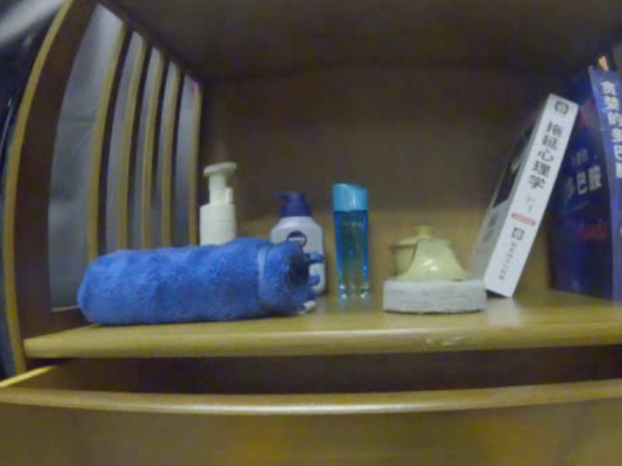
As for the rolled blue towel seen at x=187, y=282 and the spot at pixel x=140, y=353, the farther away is the rolled blue towel seen at x=187, y=282.
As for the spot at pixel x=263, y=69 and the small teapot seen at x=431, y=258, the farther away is the spot at pixel x=263, y=69.
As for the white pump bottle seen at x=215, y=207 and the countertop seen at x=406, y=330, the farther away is the white pump bottle.
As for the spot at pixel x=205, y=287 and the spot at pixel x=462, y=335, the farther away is the spot at pixel x=205, y=287.
